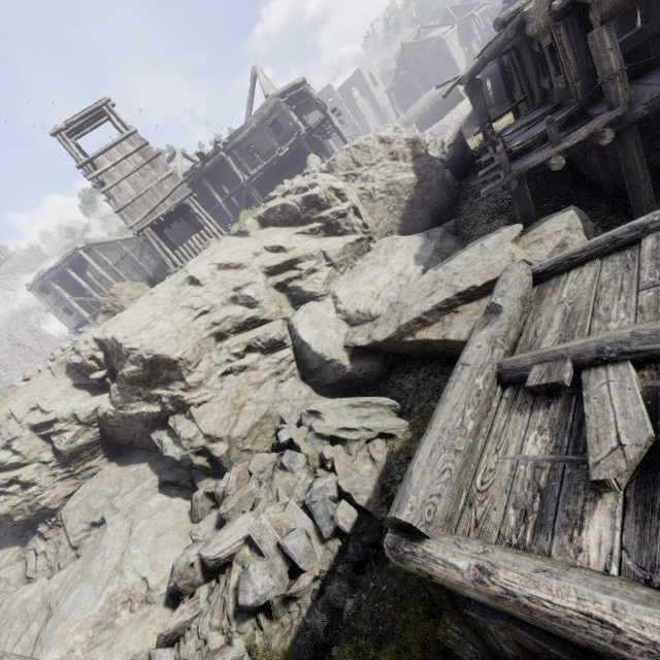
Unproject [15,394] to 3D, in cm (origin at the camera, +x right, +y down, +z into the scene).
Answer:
(-1139, 234, 1197)

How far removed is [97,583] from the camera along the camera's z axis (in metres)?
8.42

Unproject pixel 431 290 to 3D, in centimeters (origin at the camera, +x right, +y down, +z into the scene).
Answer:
(266, -104, 863)

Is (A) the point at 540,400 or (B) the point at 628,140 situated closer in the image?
(A) the point at 540,400

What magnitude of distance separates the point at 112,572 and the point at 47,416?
222 inches

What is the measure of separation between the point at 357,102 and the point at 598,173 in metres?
62.9

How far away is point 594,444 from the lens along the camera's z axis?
2490 mm

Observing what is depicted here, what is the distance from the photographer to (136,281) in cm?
3556

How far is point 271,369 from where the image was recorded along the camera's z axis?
35.5 ft

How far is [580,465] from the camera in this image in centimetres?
271

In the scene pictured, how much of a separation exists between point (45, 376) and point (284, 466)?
10185mm

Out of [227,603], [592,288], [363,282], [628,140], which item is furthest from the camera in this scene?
[363,282]

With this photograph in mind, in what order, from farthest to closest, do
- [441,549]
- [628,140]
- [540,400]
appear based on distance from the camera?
1. [628,140]
2. [540,400]
3. [441,549]

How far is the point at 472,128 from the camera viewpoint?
89.7ft

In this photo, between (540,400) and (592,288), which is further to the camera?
(592,288)

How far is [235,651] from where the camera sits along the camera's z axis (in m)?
6.10

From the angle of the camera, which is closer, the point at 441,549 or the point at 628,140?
the point at 441,549

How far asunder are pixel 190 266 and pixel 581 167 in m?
14.5

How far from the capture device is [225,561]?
718cm

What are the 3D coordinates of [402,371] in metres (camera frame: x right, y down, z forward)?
(2.18, 1.25, 9.90)

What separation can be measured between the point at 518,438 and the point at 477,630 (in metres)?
2.22

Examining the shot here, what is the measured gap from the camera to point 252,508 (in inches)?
306

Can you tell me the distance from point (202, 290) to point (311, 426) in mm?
6166
